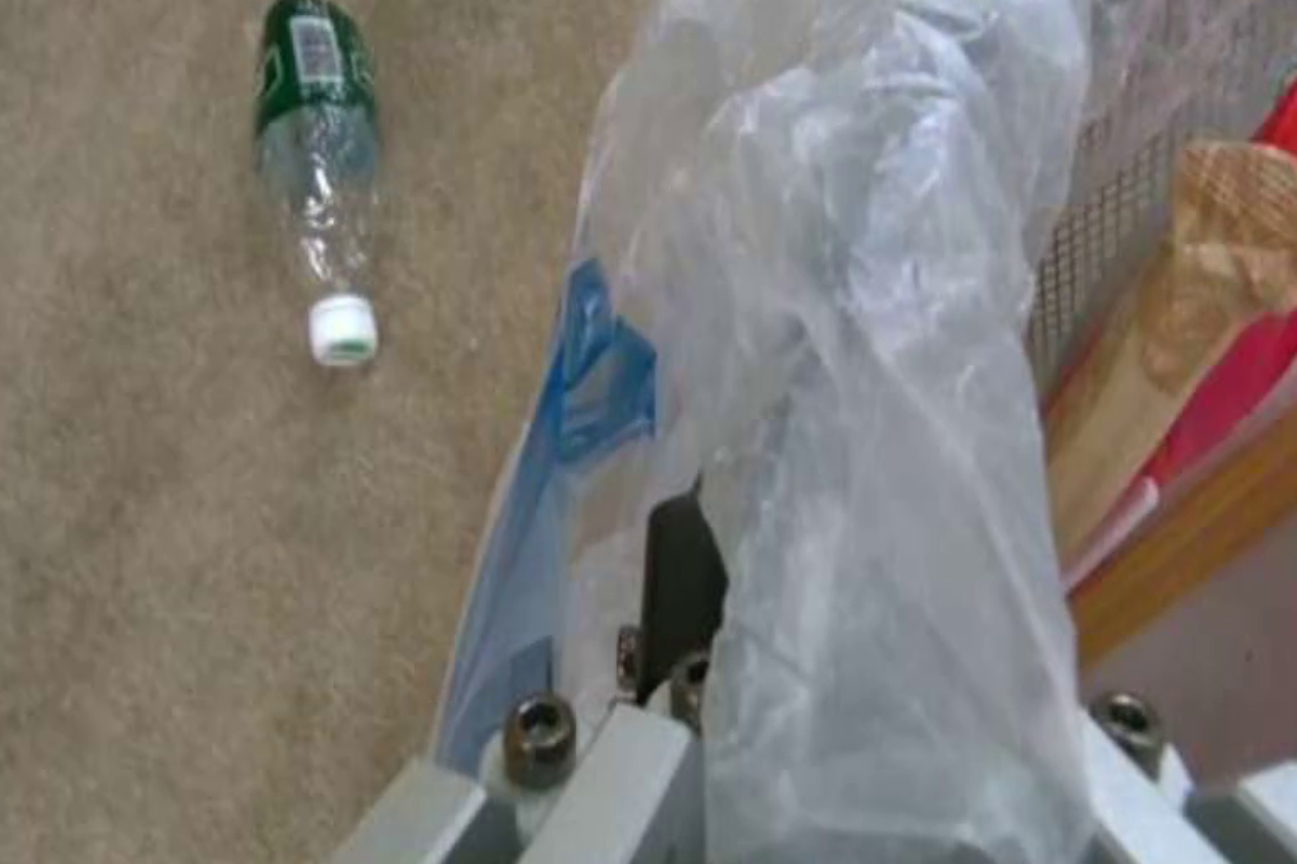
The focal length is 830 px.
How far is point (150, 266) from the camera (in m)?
0.418
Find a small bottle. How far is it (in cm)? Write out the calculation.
Position in the image: (319, 101)
Opposite edges: (265, 182), (374, 175)
Apparent size = sqrt((374 - 265)**2 + (182 - 175)**2) = 109 px
Physical size ~ 5.1 cm
Distance = focal length * physical size / apparent size = 830 * 5.1 / 109 = 38.8 cm
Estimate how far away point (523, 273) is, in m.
0.442
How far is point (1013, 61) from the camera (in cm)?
9.5
